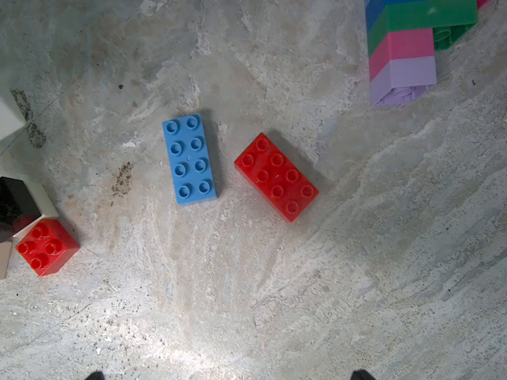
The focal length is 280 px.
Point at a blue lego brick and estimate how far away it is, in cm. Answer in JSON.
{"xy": [184, 131], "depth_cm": 21.9}
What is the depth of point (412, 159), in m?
0.227
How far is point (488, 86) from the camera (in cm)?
22.5
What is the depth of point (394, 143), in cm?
22.8
